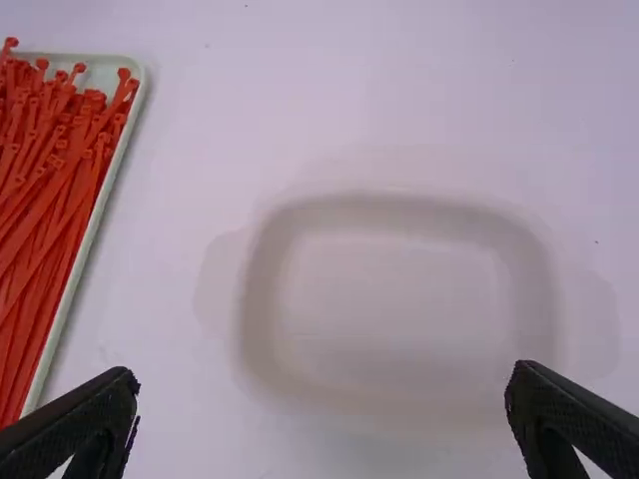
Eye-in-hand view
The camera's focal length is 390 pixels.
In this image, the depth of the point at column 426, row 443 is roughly 0.23 meters.
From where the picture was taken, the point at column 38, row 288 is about 0.28 meters away.
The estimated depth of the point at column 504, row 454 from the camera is 0.23 meters.
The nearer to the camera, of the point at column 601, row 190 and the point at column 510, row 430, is the point at column 510, row 430.
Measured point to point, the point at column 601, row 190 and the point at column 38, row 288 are 0.41 meters apart.
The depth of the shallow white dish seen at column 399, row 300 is 0.26 meters.
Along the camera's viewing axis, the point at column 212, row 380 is 0.26 meters out.
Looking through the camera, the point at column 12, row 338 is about 0.27 meters away.
